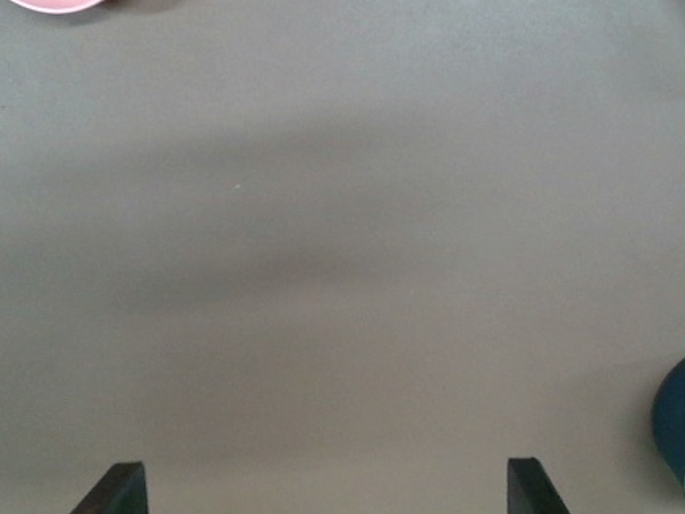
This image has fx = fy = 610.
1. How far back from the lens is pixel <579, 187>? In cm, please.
Somewhere near 50.4 centimeters.
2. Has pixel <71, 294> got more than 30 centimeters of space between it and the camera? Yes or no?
Yes.
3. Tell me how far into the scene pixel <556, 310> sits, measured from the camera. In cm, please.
Looks like 54.2 centimeters.
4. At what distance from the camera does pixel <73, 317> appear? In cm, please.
Depth: 58.4 centimeters.
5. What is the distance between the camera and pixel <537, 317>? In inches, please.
21.5 inches or so.
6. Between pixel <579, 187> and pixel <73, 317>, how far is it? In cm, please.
Roughly 47.2 centimeters in a straight line.
